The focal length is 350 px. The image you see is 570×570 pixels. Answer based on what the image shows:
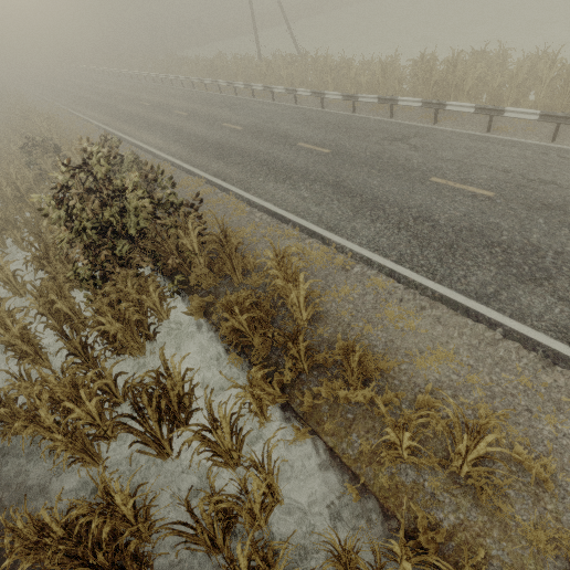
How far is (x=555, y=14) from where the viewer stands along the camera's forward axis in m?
25.8

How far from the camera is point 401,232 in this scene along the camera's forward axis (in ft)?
29.1

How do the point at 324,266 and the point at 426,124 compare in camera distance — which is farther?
the point at 426,124

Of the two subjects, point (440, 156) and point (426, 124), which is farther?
point (426, 124)

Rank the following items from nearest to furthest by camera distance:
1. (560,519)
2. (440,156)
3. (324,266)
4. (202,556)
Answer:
(560,519)
(202,556)
(324,266)
(440,156)

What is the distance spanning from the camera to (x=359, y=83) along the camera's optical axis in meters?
18.4

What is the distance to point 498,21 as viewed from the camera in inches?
1079

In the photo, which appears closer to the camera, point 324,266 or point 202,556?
point 202,556

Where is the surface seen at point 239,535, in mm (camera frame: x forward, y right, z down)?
(5334, -678, 3632)

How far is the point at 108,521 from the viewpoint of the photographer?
4.34m

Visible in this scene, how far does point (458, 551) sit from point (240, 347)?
437cm

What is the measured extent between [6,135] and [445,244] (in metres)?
26.7

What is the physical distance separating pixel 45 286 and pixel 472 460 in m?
9.27

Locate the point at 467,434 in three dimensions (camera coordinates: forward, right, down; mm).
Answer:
(4365, 2157, 1758)

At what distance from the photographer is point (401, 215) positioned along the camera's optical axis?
9328 millimetres

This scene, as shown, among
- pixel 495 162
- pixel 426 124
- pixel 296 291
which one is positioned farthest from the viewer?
pixel 426 124

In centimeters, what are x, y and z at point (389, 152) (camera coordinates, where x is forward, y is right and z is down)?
(1201, 356, -455)

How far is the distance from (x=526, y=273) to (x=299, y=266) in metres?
4.56

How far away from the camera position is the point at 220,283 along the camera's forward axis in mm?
9018

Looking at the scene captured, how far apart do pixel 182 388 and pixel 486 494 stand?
4788 millimetres
